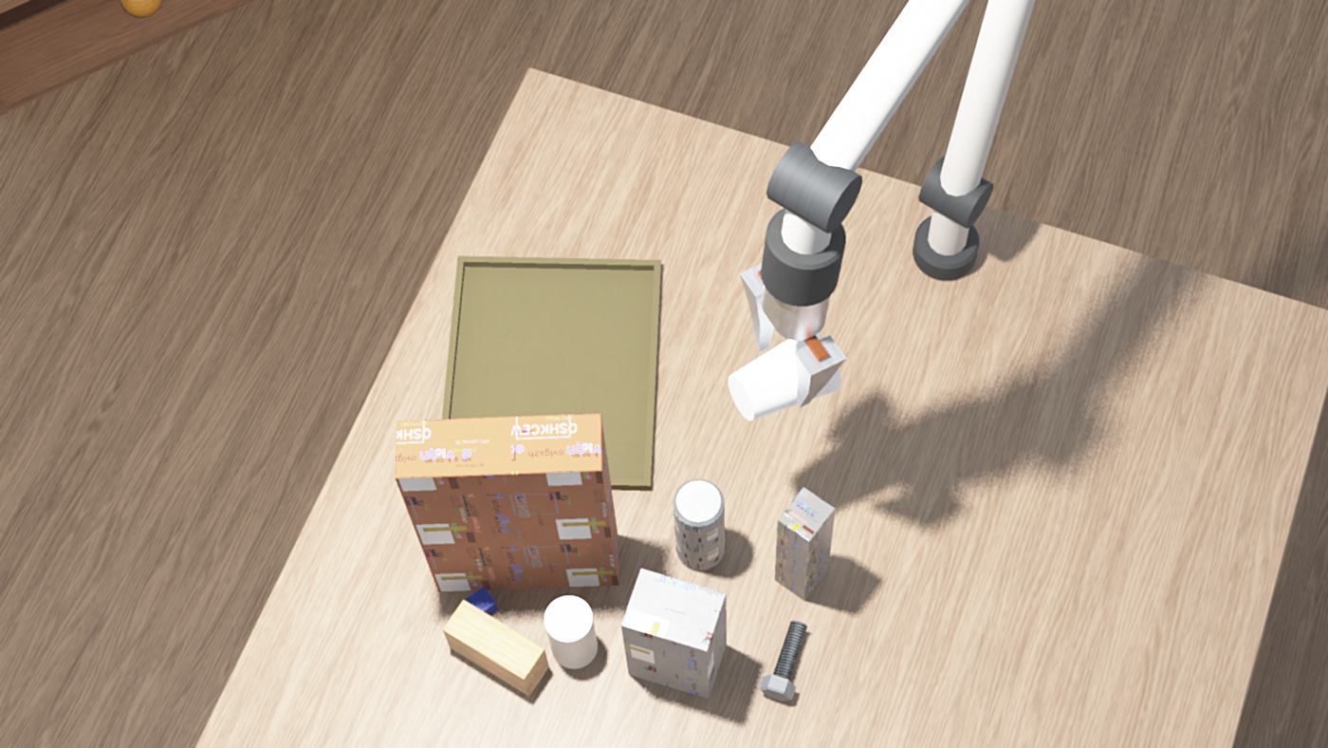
Query: From the camera, how far is the cylinder @ (571, 631)? Answer in cm. A rough figure will do. Answer in JSON.
Result: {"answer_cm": 206}
Query: I'd like the distance from the camera to the tray @ (560, 348). Answer in cm. A rough figure will do. Answer in JSON.
Result: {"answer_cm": 230}
Query: Estimate how far the cylinder @ (571, 631) lies from the box @ (674, 633) in the physical scene. Answer in cm. A rough figure will do. Answer in JSON.
Result: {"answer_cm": 13}
Query: the bolt @ (785, 664) further than 100 cm from cam
Answer in JSON.
Result: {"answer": true}
Query: What is the Euclidean distance between the bolt @ (785, 664) and the tray @ (560, 348)? Answer in cm. A rough figure will do. Answer in JSON.
Result: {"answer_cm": 46}
Query: The spot at pixel (530, 539) is how far from the spot at pixel (522, 68)? Answer in cm. A rough figure will do. Answer in JSON.
Result: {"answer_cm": 149}
